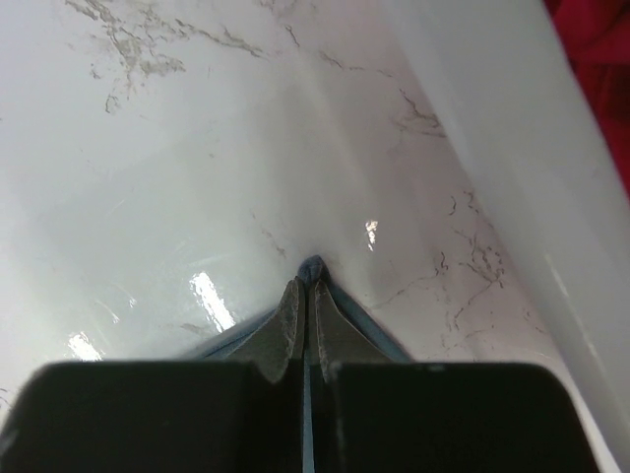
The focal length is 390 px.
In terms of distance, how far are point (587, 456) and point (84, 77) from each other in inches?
6.64

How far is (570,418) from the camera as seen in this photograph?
1.21 inches

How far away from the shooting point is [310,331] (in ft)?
0.318

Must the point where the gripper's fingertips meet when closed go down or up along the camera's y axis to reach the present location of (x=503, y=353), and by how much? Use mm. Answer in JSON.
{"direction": "down", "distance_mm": 28}

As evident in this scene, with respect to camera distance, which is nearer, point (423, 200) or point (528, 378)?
point (528, 378)

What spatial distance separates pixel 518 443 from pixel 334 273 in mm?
124

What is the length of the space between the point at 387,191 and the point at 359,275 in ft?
0.114

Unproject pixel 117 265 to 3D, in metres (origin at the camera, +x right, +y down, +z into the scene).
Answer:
(-0.078, 0.011, 0.153)

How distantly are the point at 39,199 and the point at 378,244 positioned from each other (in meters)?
0.133

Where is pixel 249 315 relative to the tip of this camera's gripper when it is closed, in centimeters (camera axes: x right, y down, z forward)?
(-2.4, 1.1, 0.8)

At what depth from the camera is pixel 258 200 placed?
14.8 cm

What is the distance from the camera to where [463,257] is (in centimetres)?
15.2

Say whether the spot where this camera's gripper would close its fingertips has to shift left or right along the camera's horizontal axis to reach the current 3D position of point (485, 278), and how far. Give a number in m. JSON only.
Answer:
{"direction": "right", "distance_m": 0.071}

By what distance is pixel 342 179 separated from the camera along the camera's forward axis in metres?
0.146

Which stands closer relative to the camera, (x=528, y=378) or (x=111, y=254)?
(x=528, y=378)

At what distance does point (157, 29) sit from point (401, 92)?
9.0 cm

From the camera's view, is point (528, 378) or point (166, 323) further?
point (166, 323)

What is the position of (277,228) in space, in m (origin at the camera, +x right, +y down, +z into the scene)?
(-0.014, -0.004, 0.150)

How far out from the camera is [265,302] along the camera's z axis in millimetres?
156

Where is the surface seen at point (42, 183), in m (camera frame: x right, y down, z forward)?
(-0.104, -0.021, 0.146)

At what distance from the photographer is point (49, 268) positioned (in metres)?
0.153

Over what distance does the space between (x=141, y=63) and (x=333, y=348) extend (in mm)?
122

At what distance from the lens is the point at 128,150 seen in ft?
0.472

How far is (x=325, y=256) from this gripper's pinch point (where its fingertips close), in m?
0.015

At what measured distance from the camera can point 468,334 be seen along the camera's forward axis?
15.9 cm
